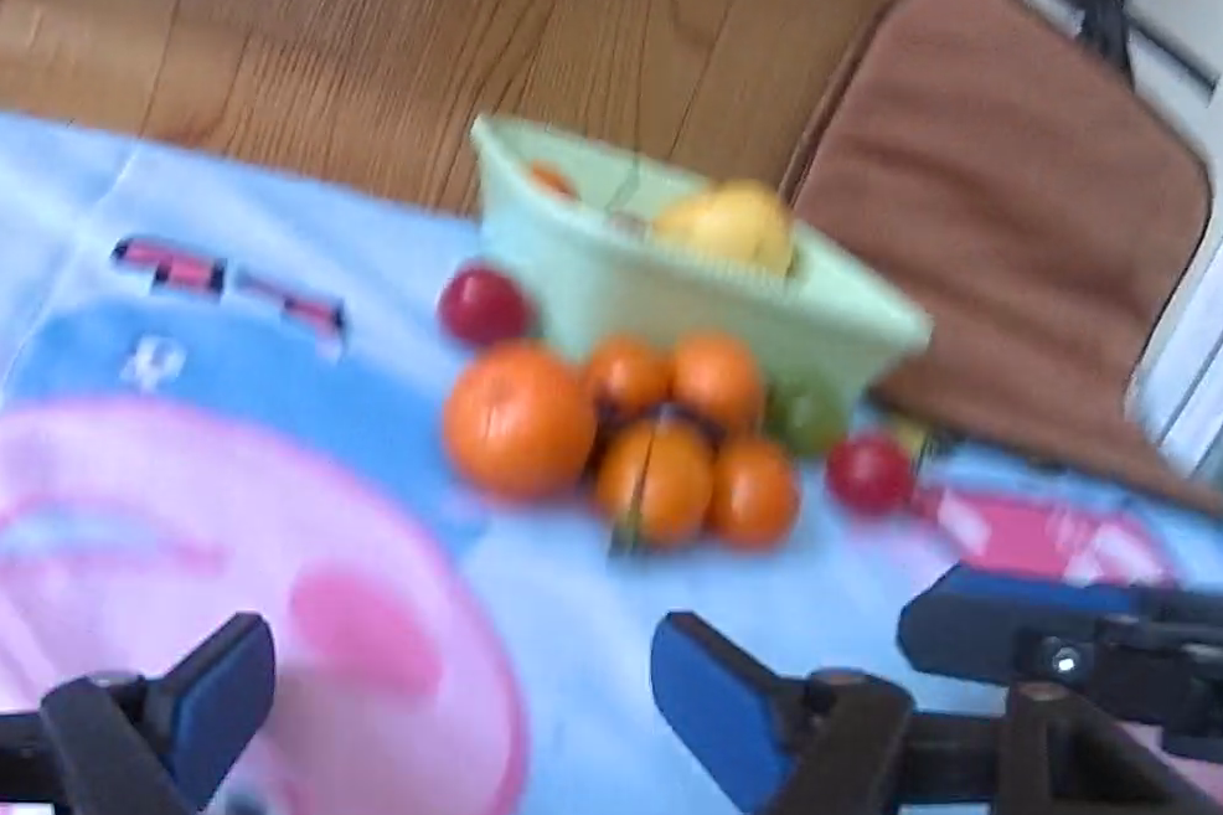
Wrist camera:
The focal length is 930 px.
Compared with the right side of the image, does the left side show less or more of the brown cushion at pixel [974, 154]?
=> Less.
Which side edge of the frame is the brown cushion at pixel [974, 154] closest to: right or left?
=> Right.
